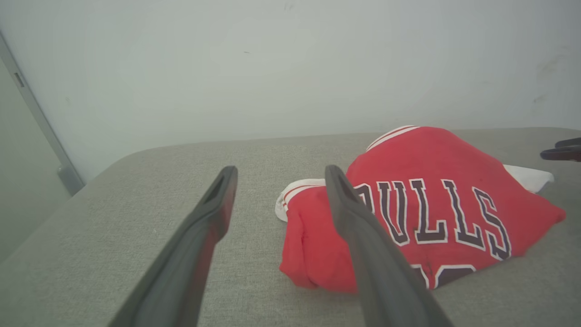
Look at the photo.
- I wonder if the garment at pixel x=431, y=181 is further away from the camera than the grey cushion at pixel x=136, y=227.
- no
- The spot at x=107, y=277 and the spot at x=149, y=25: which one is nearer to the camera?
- the spot at x=107, y=277
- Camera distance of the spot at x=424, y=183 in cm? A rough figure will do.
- approximately 21 cm
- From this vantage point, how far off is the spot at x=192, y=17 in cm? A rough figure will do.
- approximately 49 cm
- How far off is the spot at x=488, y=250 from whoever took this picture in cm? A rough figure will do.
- approximately 19 cm
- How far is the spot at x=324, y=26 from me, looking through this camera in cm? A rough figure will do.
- approximately 51 cm
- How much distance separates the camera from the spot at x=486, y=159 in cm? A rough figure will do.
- approximately 24 cm
